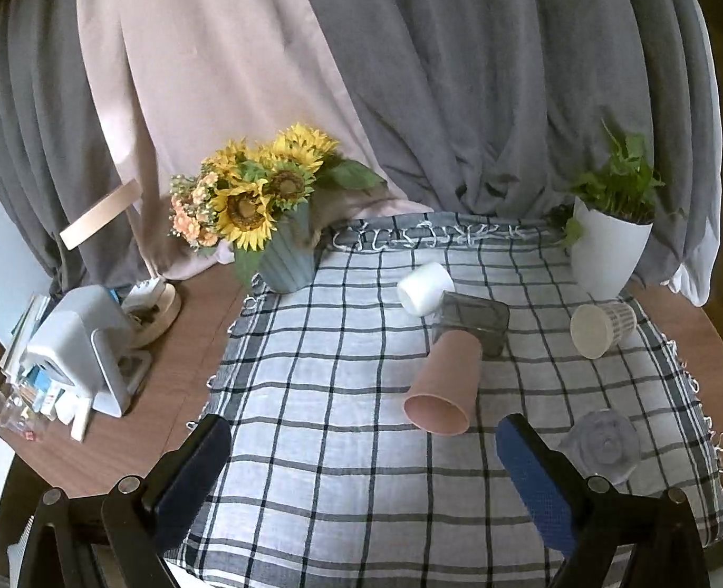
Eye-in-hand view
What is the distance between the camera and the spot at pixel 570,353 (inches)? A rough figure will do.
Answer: Roughly 15 in from the viewpoint.
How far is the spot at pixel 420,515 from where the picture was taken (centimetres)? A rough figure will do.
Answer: That's 26 cm.
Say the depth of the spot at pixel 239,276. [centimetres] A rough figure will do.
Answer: Maybe 46 cm.
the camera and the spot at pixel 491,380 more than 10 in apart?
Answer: Yes
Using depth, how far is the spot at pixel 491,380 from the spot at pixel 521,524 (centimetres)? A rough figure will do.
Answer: About 18 cm.
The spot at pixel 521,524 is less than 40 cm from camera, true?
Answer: Yes
